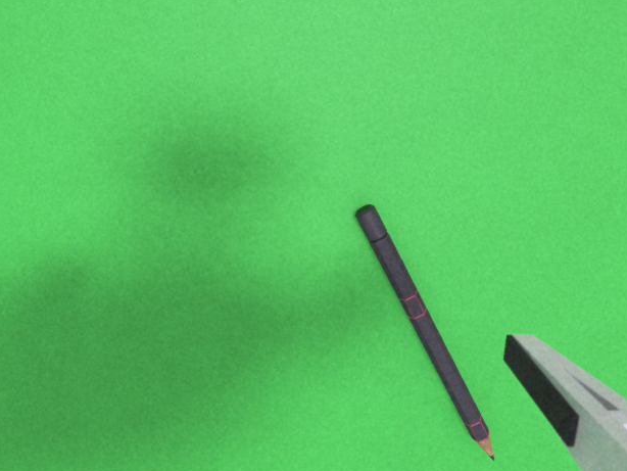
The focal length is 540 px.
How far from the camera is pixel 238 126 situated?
19.7 centimetres

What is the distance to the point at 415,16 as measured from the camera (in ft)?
0.62

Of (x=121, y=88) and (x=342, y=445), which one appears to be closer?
(x=121, y=88)

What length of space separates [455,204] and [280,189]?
0.224ft

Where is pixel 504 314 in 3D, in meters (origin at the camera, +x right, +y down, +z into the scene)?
(0.079, 0.032, 0.226)

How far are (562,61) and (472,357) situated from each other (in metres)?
0.12

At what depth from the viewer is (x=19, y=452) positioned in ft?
0.76

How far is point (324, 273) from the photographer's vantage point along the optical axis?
216mm

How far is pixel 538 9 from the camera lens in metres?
0.19

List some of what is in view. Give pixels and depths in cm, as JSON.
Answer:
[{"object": "pencil", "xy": [424, 325], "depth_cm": 21.7}]

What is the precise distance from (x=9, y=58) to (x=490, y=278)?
0.649 feet

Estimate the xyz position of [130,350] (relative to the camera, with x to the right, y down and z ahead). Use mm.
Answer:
(-75, 47, 221)

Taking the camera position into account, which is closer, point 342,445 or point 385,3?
point 385,3

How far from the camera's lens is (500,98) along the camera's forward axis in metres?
0.20

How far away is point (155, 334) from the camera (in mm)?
219

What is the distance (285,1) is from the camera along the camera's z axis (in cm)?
18.5
